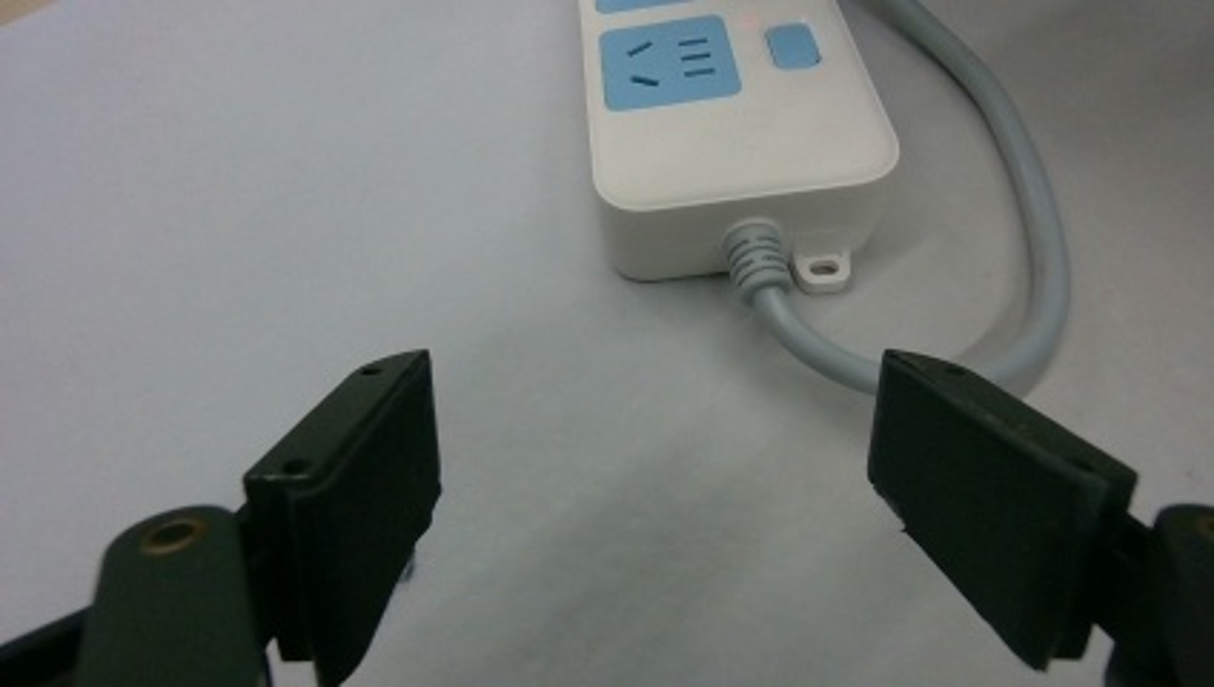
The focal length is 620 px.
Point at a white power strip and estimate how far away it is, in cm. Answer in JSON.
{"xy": [743, 135], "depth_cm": 14.7}
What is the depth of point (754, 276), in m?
0.14
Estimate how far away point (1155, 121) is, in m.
0.17
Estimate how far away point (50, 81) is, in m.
0.25
